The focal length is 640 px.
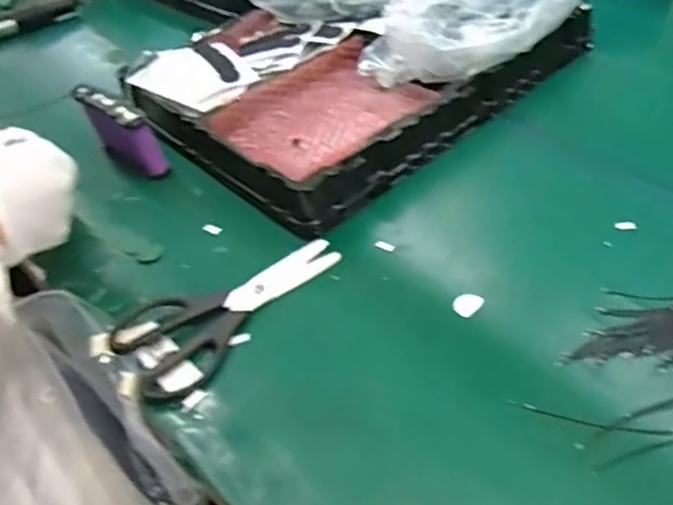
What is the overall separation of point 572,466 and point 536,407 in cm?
4.6

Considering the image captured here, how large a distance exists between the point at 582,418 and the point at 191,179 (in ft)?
1.439

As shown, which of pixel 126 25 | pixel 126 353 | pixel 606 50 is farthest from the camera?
pixel 126 25

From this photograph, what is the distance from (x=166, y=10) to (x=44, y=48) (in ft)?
0.696

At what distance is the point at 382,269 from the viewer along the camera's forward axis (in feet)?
1.819

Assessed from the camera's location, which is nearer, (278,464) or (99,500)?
(278,464)

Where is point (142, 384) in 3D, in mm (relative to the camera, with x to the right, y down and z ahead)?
(-140, 96, 482)

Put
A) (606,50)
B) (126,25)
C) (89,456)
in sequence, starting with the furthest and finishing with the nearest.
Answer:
(126,25) → (606,50) → (89,456)

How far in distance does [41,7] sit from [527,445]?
1031 mm

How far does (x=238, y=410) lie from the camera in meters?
0.470

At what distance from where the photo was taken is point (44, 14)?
105.0 cm

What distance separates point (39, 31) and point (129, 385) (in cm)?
79.7

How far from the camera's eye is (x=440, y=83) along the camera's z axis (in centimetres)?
66.9

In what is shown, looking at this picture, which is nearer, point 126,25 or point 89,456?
point 89,456

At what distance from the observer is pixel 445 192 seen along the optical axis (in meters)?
0.651

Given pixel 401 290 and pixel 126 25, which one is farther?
pixel 126 25

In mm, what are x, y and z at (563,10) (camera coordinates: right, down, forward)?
(248, -265, 667)

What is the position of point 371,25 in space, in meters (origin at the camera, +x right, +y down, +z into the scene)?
(0.042, -0.275, 0.757)

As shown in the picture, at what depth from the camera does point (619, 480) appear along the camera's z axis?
399mm

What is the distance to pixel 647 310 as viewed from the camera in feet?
1.600

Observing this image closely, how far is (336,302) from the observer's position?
530 mm

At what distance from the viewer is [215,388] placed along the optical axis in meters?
0.486

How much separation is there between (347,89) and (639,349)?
1.409 feet
